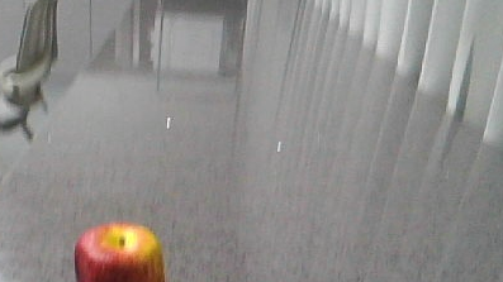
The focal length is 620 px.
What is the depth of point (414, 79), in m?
1.309
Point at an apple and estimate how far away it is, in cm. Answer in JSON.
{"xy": [118, 254], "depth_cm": 46.6}
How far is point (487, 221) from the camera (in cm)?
69.0
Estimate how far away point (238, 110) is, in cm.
104.2
